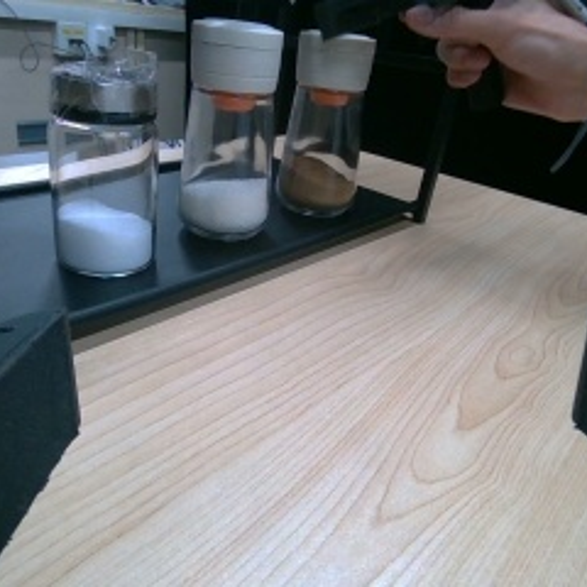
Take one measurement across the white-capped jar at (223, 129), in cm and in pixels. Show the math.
Real span ~ 6.1 cm
Edge pixels: (186, 127), (272, 133)
Span in the image = sqrt((272 - 186)**2 + (133 - 127)**2) = 86 px
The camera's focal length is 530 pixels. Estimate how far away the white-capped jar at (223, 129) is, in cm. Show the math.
Depth = focal length * real span / span in the image = 530 * 6.1 / 86 = 37.6 cm
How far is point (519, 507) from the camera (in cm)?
21.1
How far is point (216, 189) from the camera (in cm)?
38.2
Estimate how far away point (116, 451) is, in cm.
21.4
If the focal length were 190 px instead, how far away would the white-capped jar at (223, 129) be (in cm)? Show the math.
Depth = focal length * real span / span in the image = 190 * 6.1 / 86 = 13.5 cm
